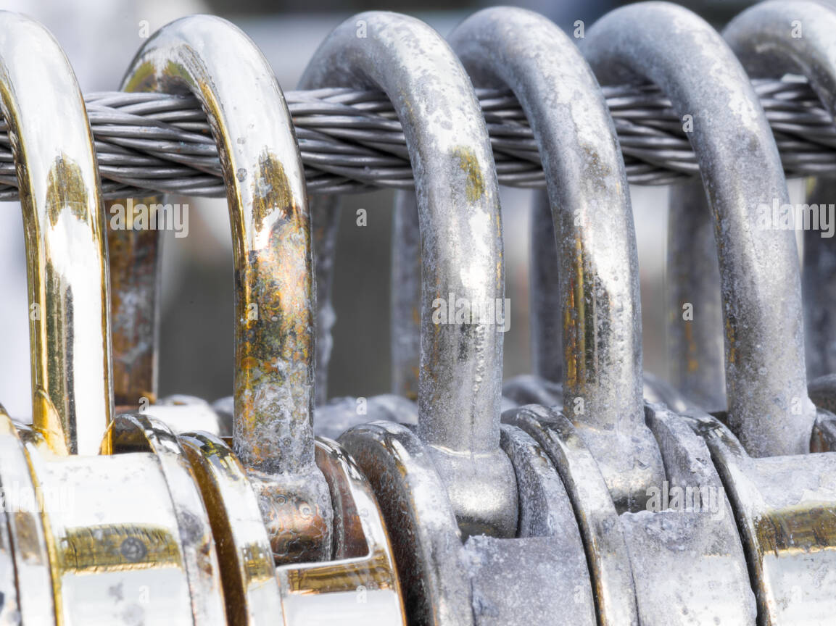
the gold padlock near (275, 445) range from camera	103 mm.
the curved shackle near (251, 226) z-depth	102 mm.
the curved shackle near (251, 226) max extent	34 mm.
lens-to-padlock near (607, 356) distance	110 mm.
